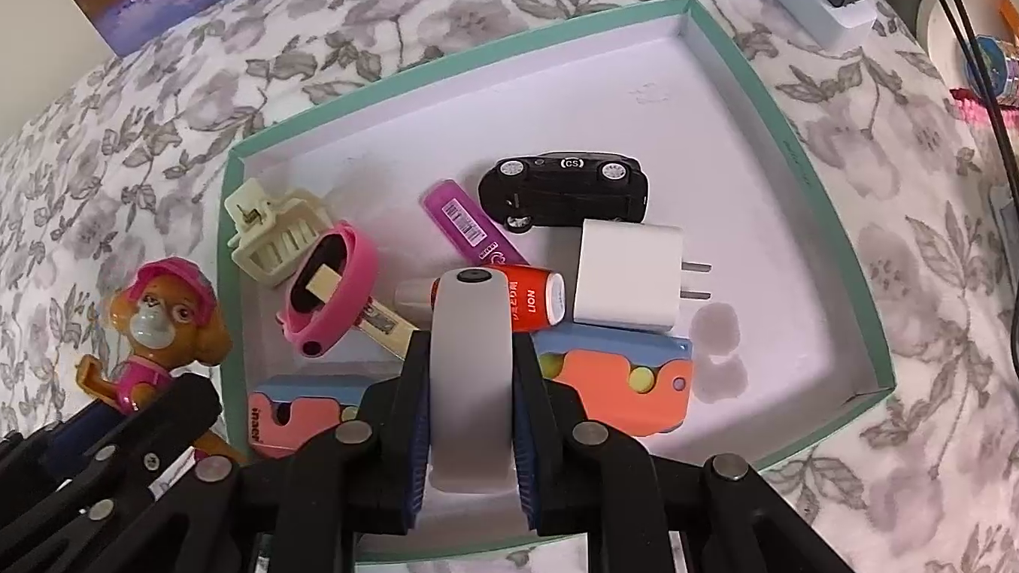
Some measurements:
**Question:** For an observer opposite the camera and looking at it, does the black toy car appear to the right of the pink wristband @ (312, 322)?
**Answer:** no

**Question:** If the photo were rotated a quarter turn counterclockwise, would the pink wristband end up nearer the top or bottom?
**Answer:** bottom

